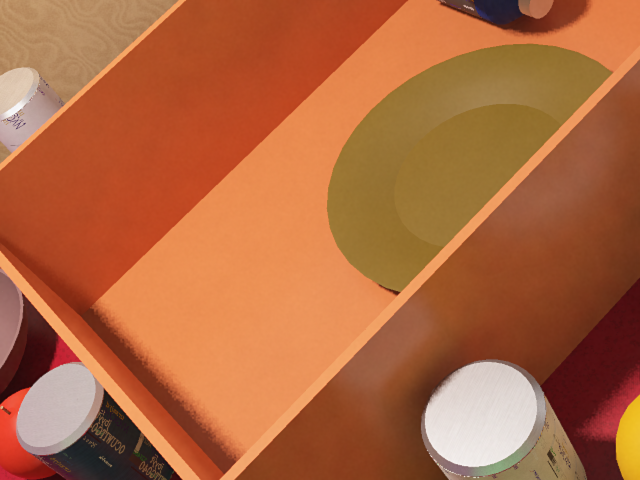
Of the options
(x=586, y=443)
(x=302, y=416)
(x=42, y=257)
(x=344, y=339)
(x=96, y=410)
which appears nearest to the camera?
(x=302, y=416)

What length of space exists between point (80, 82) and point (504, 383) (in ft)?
3.533

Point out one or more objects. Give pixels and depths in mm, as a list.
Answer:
- can [496, 427]: 579 mm

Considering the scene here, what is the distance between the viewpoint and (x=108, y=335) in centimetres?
91.5

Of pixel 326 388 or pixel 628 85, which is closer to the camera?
pixel 326 388

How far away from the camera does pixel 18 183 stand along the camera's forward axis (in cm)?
84.9

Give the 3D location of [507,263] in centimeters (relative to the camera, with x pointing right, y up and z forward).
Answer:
(11.3, -1.4, 62.4)

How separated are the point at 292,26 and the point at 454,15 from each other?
155 mm

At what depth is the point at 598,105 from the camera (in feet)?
2.005

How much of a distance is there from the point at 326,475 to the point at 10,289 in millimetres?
464

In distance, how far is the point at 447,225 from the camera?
0.820 meters

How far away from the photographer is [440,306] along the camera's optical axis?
60.3 cm

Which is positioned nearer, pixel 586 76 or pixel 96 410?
pixel 96 410

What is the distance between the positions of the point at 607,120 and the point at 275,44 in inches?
15.78

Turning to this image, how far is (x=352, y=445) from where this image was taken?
24.00 inches

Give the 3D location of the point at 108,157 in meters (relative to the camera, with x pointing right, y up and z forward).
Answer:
(-0.182, 0.071, 0.890)

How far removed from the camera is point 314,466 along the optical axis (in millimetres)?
596

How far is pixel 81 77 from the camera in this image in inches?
59.53
